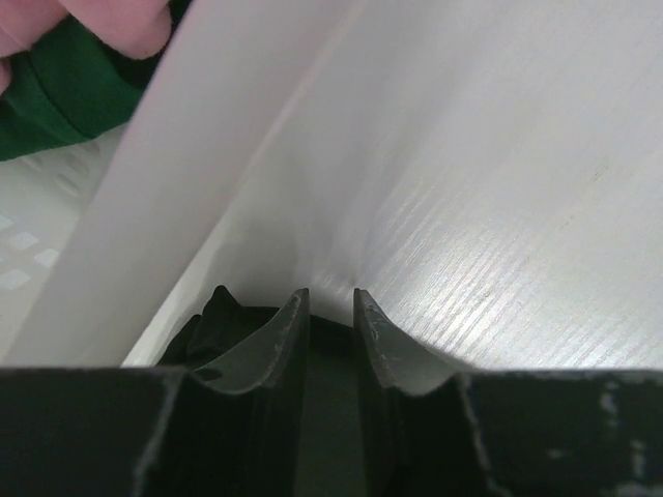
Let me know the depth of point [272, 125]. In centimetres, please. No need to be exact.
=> It's 14 centimetres away.
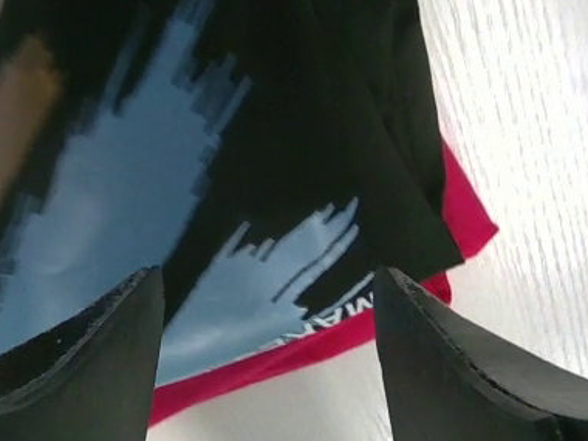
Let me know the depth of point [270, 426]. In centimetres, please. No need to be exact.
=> It's 30 centimetres away.
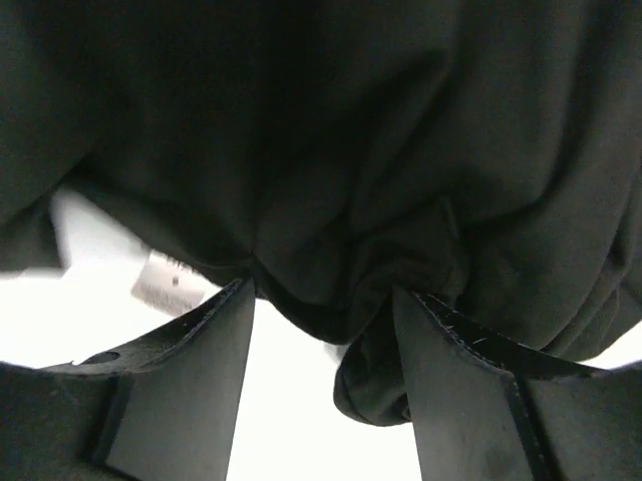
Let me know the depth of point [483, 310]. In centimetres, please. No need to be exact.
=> It's 14 centimetres away.
